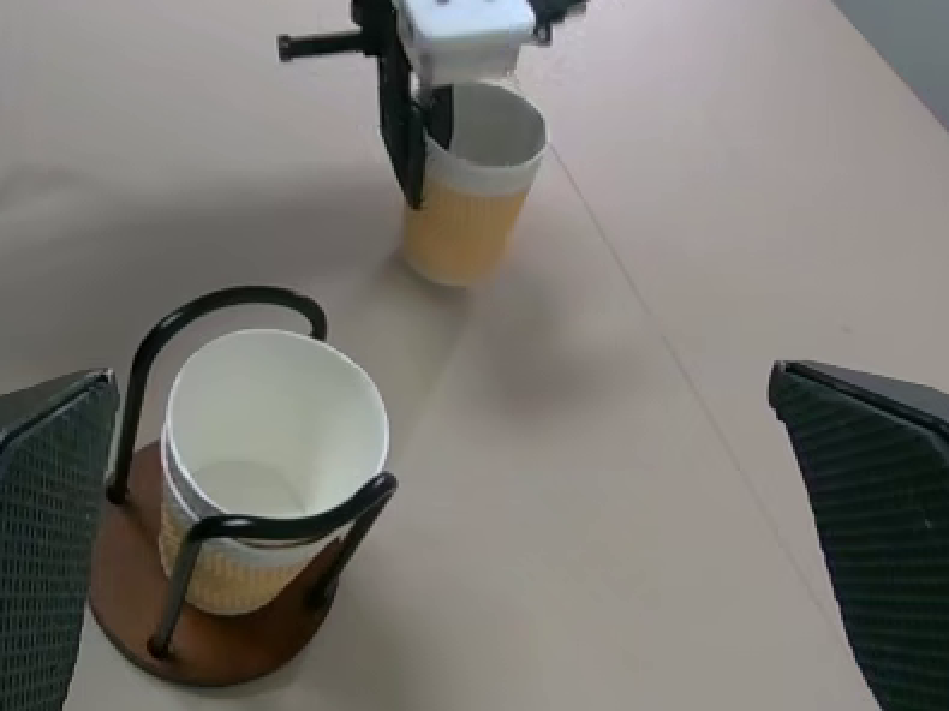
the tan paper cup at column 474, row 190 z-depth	17.5 inches
